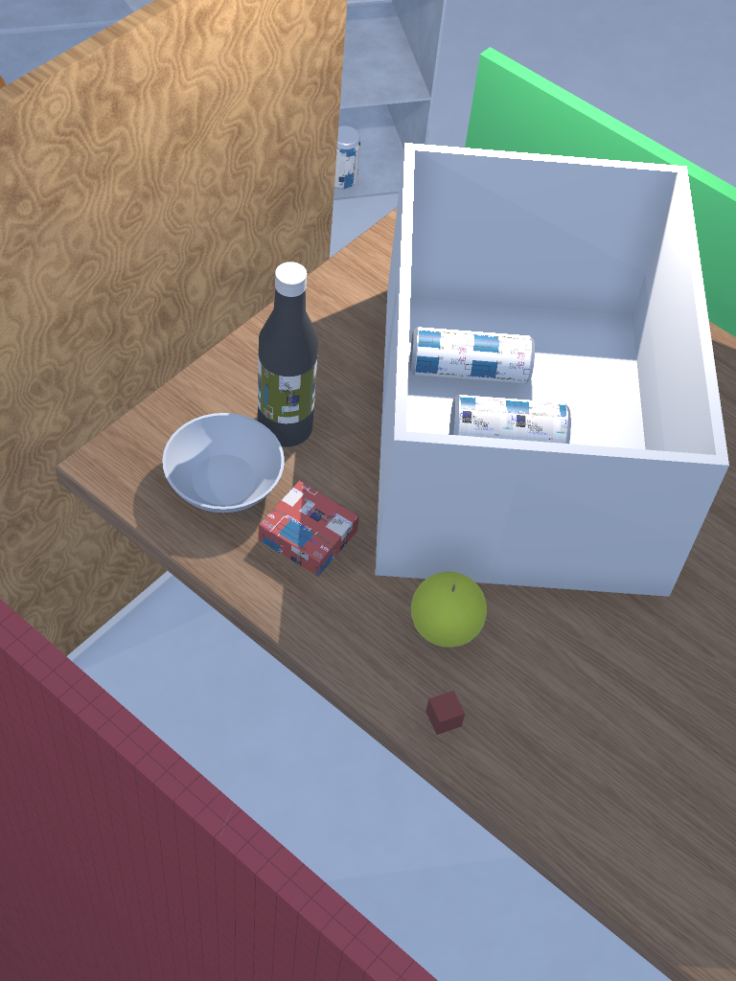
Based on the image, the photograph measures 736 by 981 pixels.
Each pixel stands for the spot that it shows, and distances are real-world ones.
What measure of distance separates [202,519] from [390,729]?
30.0 centimetres

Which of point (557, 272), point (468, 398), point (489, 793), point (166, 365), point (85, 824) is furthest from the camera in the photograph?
point (166, 365)

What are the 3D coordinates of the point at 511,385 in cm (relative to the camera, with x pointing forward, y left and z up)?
(159.2, -16.1, 11.8)

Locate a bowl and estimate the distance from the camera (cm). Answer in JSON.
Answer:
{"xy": [223, 462], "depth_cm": 149.8}

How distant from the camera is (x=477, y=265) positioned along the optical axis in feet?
5.308

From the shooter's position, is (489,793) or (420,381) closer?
(489,793)

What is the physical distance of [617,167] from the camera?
4.904 feet

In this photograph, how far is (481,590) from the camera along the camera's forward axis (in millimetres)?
1370

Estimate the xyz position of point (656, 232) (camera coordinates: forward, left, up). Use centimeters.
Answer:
(156.6, -31.9, 28.5)

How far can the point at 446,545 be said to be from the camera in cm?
138.5

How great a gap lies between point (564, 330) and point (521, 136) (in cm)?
27.8

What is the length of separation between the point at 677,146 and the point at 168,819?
2600 mm

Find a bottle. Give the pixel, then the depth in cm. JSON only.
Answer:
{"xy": [287, 360], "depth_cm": 140.9}

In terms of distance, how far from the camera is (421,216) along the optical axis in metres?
1.562

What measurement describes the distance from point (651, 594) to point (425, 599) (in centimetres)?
25.0

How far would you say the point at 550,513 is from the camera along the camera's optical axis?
1336mm

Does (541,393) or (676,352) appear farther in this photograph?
(541,393)

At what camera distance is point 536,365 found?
1.612m

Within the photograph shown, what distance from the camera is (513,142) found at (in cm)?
177.1
